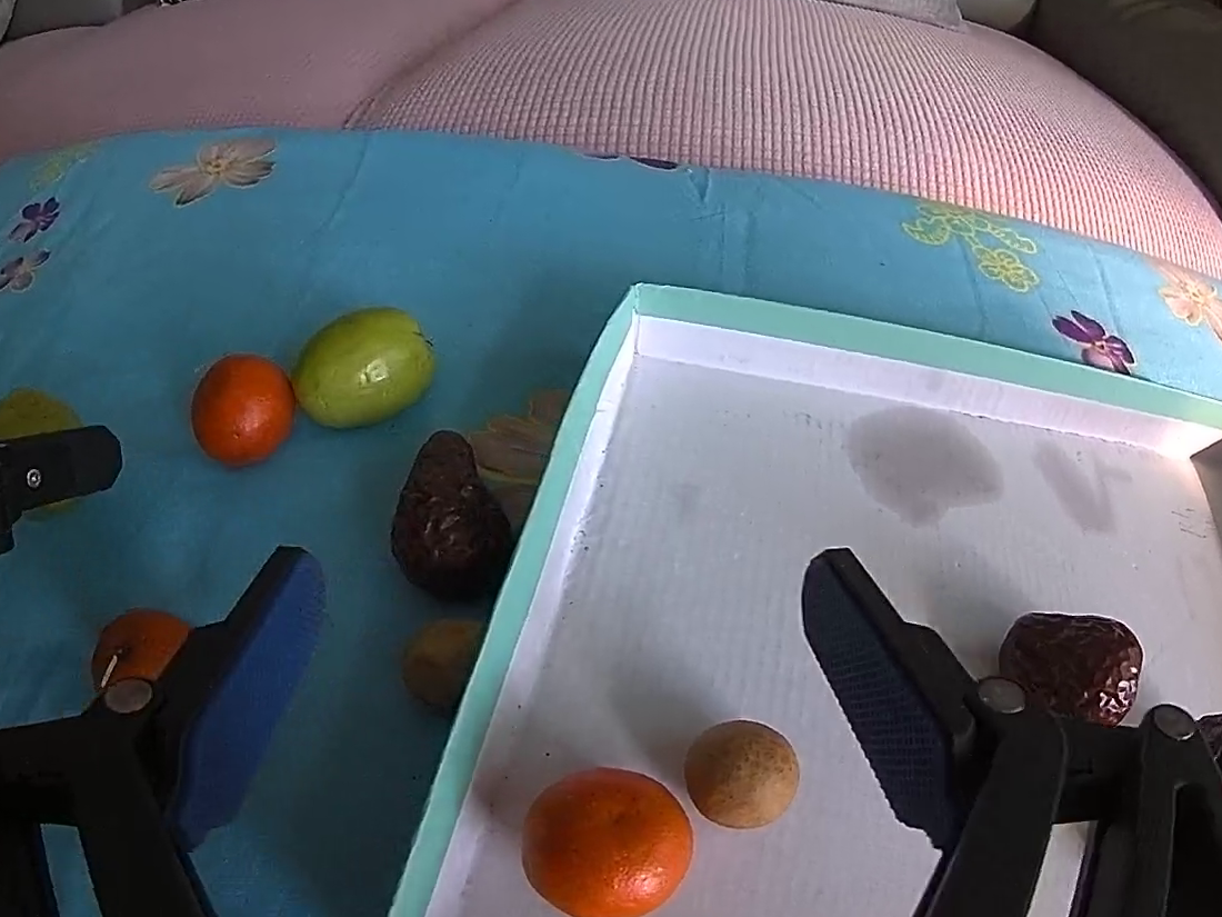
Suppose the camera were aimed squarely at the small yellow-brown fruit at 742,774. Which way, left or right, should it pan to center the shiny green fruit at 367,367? left
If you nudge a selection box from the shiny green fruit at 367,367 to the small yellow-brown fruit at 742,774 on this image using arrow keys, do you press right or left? right
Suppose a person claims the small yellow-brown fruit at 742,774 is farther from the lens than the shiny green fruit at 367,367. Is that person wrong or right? wrong
